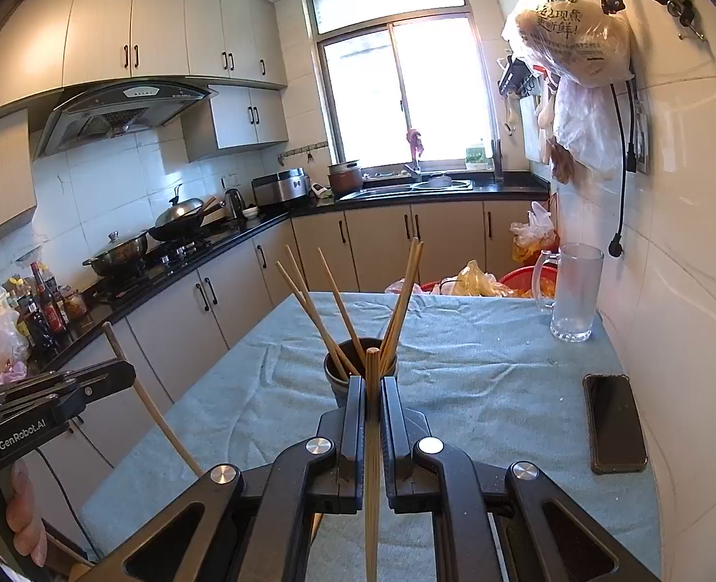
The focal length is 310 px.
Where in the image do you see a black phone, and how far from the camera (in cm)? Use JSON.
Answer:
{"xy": [614, 430], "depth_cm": 24.2}

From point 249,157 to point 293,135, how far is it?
1.239 ft

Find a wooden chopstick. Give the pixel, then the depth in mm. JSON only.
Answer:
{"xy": [371, 485], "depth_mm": 101}

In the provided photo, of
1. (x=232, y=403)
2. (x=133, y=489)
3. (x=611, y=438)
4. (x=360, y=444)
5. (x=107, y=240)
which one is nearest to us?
(x=360, y=444)

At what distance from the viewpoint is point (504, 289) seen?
0.901 metres

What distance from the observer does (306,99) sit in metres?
1.902

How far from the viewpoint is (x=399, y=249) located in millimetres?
1614

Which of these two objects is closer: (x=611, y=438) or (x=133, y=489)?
(x=611, y=438)

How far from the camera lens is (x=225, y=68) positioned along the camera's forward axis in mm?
1305

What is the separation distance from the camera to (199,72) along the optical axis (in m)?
1.139

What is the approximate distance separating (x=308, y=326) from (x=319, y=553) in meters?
0.446

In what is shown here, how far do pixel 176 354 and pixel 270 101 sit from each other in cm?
180.1

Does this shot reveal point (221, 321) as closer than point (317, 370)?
No

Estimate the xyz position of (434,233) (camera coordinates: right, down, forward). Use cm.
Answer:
(38.6, -29.1, 149.9)

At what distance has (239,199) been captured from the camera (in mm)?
1822

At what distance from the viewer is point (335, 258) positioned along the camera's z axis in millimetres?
1784

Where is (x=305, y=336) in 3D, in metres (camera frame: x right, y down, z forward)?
(-0.101, 0.086, 0.580)

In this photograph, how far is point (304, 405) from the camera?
412mm

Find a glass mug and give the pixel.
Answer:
(574, 293)

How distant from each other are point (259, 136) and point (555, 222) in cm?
181.8
